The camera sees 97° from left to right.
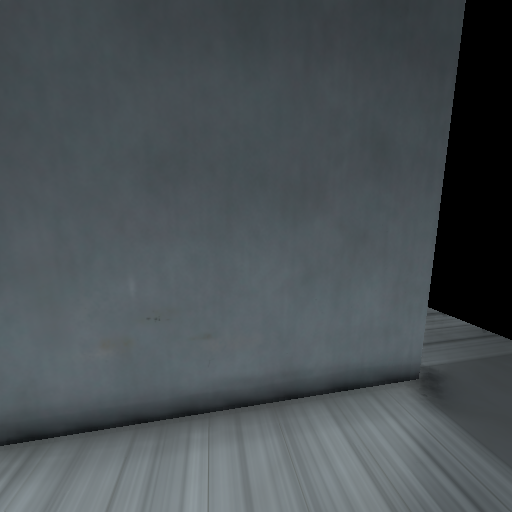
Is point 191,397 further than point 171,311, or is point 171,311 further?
point 191,397

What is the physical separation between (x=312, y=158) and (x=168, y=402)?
5.339 feet

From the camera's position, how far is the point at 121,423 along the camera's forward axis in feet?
4.174

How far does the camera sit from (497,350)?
80.08 inches

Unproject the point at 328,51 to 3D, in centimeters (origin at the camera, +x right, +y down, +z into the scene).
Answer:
(38.4, -108.2, 118.7)

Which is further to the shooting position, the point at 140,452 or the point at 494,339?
the point at 494,339

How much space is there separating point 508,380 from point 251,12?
2873mm

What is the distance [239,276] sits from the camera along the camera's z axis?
4.191 feet

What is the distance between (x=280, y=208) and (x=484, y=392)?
188.3 cm

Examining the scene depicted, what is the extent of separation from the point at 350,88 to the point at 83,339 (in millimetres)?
1966

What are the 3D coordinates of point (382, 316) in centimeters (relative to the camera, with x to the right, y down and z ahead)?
(85.4, 40.8, 151.4)

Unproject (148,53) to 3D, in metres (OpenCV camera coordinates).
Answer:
(-0.495, -0.933, 1.033)

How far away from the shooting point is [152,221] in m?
1.144

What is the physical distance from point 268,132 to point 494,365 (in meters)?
2.507

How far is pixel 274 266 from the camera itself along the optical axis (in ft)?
4.296

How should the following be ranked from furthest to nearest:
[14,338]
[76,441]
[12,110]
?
[76,441] > [14,338] > [12,110]

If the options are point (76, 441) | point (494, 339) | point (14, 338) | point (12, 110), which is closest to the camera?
point (12, 110)

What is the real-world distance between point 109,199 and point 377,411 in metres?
1.931

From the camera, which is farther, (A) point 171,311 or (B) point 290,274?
(B) point 290,274

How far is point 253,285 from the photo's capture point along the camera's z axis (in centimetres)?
130.2

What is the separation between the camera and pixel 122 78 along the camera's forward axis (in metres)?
1.028

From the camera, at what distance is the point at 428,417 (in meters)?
1.338

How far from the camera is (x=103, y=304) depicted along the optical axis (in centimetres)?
115.8
